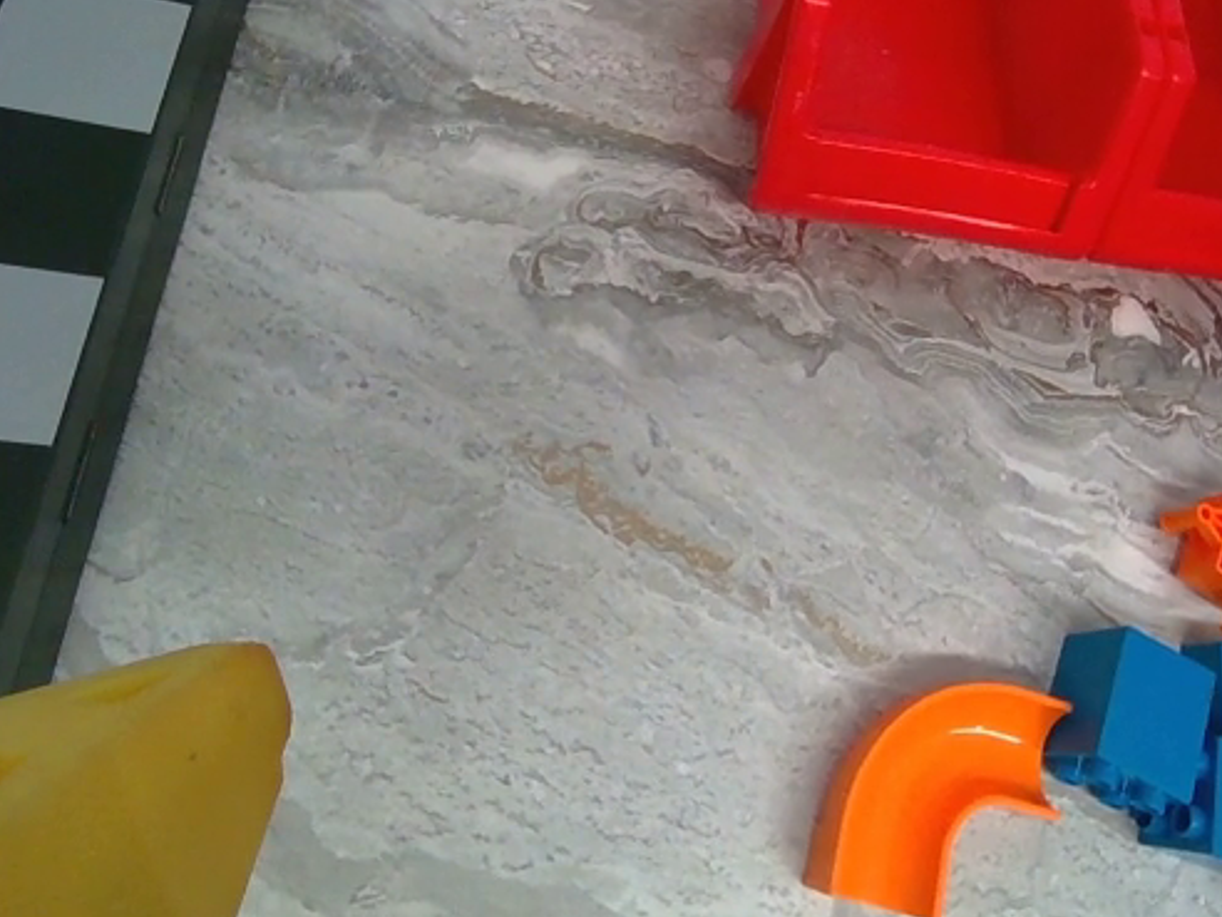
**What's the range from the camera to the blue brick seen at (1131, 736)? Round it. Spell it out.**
Twenty-seven centimetres.

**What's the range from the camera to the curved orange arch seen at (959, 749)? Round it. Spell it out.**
Twenty-seven centimetres.

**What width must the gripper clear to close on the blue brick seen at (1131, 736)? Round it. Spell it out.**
Four centimetres.

